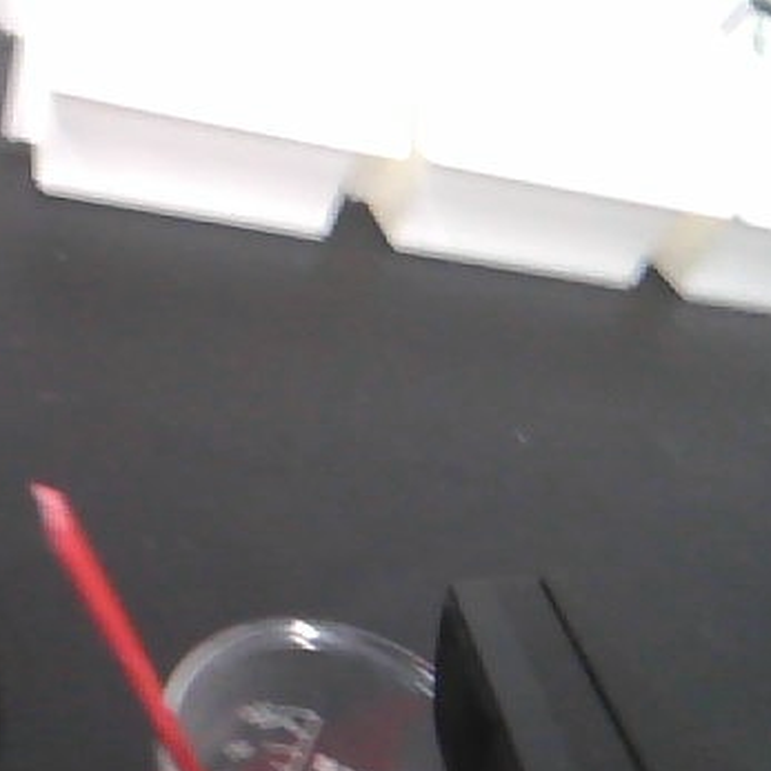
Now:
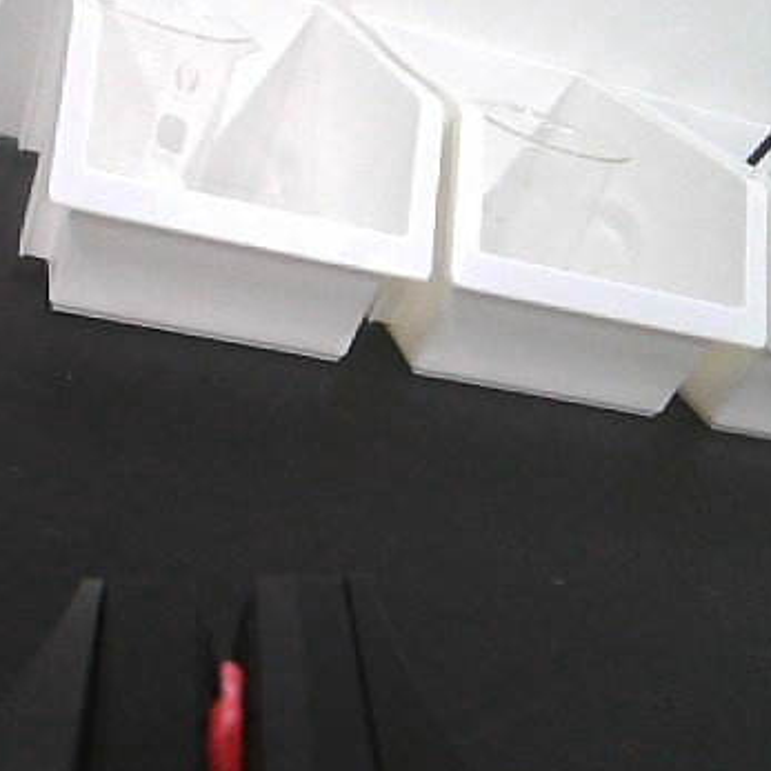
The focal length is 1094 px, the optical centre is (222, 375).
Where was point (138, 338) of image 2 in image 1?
[126, 219]
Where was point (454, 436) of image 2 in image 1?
[430, 308]
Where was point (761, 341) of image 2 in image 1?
[728, 212]
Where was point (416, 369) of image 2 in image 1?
[396, 247]
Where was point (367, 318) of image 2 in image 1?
[349, 197]
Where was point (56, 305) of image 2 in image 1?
[45, 187]
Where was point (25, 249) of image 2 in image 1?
[12, 133]
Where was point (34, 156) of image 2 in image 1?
[14, 39]
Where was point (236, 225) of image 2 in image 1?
[217, 106]
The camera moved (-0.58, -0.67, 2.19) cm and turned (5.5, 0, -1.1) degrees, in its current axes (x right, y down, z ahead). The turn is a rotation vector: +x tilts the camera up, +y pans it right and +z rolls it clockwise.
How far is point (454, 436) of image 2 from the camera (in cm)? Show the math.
In image 1: (430, 308)
Lens distortion: small
Without the rotation = (430, 308) rotated by (-5.5, 0, 1.1) degrees = (430, 417)
Shift in x = 430 - 454 = -24 px
Pixels from centre = 430 - 222 = 208 px
Depth = (focal length × move right - pixels from centre × move ahead) / shift = (1094 × (-0.58) - 208 × 2.19) / (-24) = (-634.52 - 455.52) / (-24) = -1090.04 / (-24) = 45.4 cm
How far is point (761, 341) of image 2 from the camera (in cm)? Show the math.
In image 1: (728, 212)
Lens distortion: small
Without the rotation = (728, 212) rotated by (-5.5, 0, 1.1) degrees = (725, 328)
Shift in x = 725 - 761 = -36 px
Pixels from centre = 725 - 222 = 503 px
Depth = (focal length × move right - pixels from centre × move ahead) / shift = (1094 × (-0.58) - 503 × 2.19) / (-36) = (-634.52 - 1101.57) / (-36) = -1736.09 / (-36) = 48.2 cm
